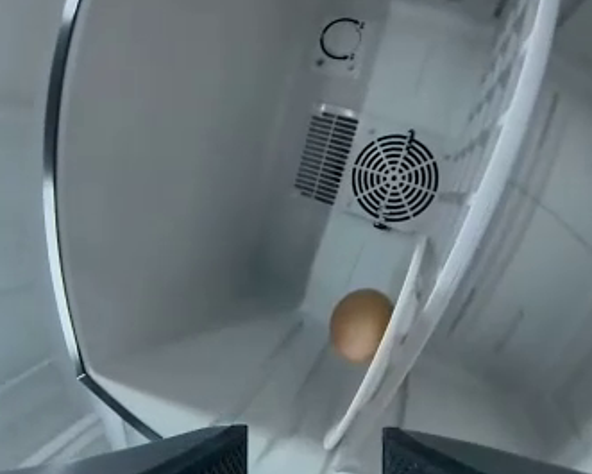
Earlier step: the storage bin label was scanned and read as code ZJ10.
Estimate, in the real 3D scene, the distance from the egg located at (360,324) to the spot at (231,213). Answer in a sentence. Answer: distance from the egg located at (360,324) to the spot at (231,213) is roughly 17.5cm
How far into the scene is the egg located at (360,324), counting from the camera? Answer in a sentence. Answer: The z-distance from the camera to the egg located at (360,324) is 14.7cm.
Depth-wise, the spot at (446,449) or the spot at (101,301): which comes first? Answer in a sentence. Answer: Out of the spot at (446,449) and the spot at (101,301), closest to the camera is the spot at (446,449).
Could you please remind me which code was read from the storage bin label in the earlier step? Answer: The code read from the storage bin label was ZJ10.
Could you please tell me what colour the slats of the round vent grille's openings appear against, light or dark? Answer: The openings of the round vent grille appear dark.
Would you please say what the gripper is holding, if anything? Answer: The gripper does not appear to be holding anything.
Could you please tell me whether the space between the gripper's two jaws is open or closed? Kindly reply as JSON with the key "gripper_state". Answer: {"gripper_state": "open"}
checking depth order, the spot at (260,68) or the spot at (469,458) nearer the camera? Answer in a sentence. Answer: Weighing the spot at (260,68) against the spot at (469,458) for camera distance, the nearer is the spot at (469,458).
